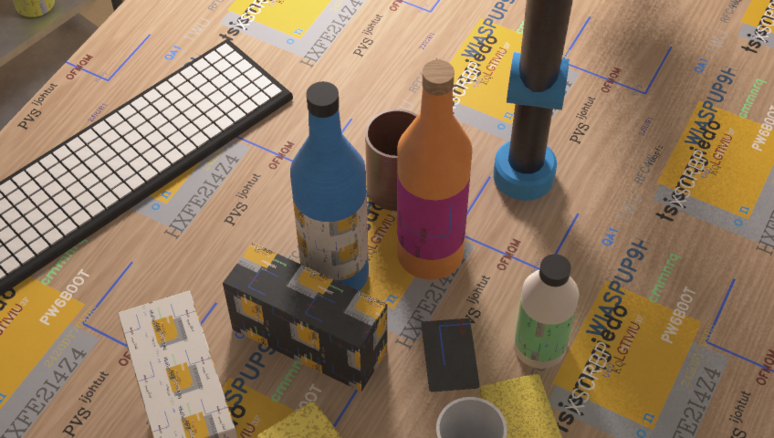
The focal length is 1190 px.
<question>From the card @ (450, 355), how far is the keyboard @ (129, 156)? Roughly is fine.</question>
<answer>0.5 m</answer>
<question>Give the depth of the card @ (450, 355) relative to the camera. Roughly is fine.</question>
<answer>1.3 m</answer>
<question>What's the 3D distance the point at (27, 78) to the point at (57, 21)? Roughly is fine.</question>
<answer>0.2 m</answer>
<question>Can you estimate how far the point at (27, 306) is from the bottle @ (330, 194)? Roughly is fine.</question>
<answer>0.4 m</answer>
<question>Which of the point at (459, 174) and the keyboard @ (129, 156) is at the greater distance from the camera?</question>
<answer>the keyboard @ (129, 156)</answer>
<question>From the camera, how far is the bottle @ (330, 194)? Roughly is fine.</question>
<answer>1.2 m</answer>
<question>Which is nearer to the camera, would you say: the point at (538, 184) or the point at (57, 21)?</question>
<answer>the point at (538, 184)</answer>
